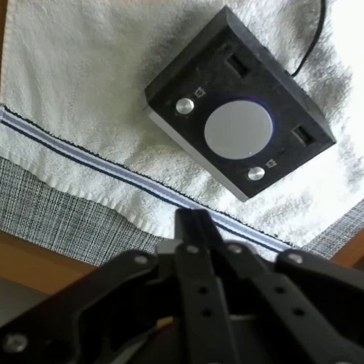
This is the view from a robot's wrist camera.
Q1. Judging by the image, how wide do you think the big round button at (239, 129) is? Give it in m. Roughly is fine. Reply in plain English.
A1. The real width of the big round button at (239, 129) is roughly 0.04 m.

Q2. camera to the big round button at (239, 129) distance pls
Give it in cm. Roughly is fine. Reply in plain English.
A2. The range from the camera to the big round button at (239, 129) is 22 cm.

